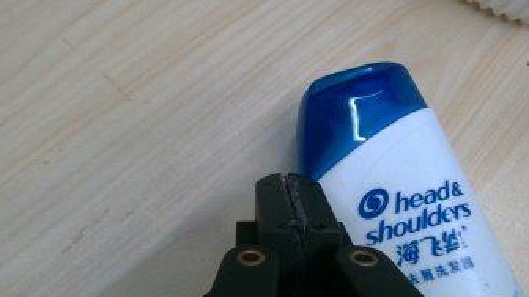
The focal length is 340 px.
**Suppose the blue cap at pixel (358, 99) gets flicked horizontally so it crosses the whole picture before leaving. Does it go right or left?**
left

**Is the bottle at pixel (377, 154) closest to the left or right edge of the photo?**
right

